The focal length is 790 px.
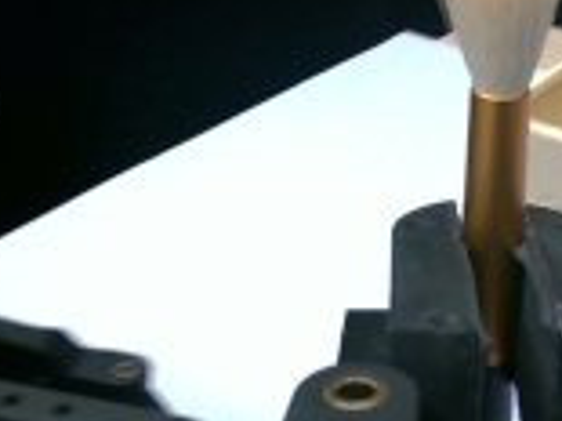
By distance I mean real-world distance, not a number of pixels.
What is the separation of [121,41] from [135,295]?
0.898 meters

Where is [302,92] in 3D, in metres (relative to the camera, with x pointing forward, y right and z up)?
(0.625, 0.019, 0.092)

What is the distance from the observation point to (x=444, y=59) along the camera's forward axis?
2.013 feet

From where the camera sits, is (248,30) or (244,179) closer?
(244,179)

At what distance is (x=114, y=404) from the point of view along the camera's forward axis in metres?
0.167

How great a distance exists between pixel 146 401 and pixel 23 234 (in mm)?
395

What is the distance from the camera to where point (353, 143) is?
0.539 metres

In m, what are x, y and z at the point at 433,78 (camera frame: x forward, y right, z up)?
(0.594, 0.117, 0.101)

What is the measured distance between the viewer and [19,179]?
122.7 cm

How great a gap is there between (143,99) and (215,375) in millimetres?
1000

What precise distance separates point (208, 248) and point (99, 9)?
866mm

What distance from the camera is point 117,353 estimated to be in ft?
0.602

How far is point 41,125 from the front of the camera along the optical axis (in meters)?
1.229

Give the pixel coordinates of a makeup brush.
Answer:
(498,41)

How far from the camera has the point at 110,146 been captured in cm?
131.2

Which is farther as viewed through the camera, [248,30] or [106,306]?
[248,30]

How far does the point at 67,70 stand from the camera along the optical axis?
1234 millimetres

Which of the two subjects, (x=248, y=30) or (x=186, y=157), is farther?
(x=248, y=30)
